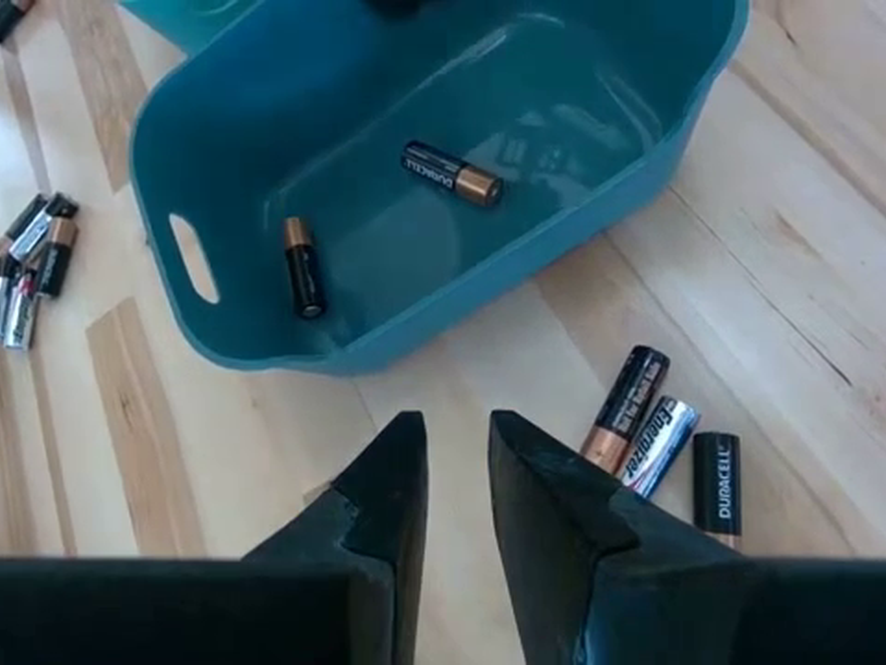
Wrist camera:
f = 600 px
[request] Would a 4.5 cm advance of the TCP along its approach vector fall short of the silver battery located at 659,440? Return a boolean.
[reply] true
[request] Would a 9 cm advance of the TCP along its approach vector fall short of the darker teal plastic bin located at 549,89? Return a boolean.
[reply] true
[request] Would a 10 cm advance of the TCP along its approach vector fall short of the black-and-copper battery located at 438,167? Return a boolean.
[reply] true
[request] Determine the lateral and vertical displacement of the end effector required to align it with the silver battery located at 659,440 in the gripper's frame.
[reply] Move 0.079 m right and 0.049 m down.
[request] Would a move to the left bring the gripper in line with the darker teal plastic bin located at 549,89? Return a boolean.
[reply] false
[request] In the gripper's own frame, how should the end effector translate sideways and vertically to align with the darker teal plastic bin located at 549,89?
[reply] It's 0.057 m right and 0.066 m up.
